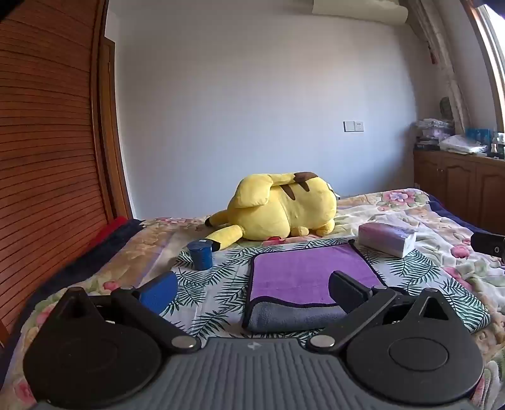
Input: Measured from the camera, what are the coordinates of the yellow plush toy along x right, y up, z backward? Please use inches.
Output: 1.8, 1.6, -30.0
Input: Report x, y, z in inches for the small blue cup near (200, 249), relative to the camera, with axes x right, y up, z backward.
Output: -5.3, -3.1, -22.4
